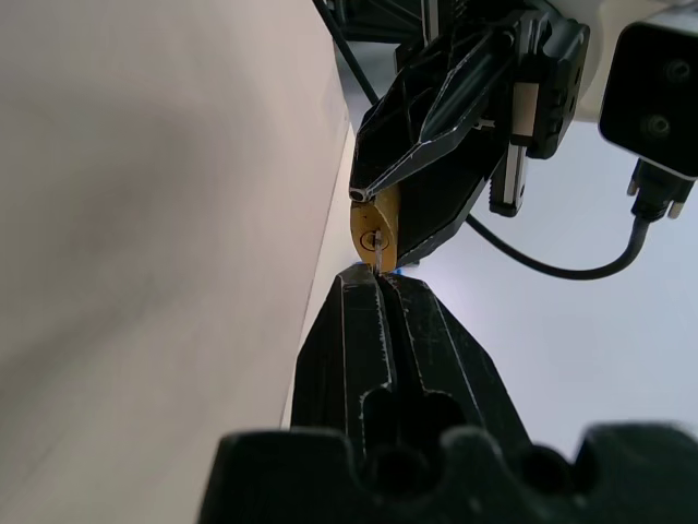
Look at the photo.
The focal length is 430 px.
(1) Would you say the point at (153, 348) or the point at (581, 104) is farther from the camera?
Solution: My answer is the point at (153, 348).
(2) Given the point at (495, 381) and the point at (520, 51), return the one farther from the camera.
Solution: The point at (520, 51) is more distant.
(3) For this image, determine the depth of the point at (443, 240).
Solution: 13.1 centimeters from the camera.
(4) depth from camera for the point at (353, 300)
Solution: The depth is 7.5 centimeters.
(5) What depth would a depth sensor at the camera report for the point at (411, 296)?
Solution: Maybe 7.9 centimeters.
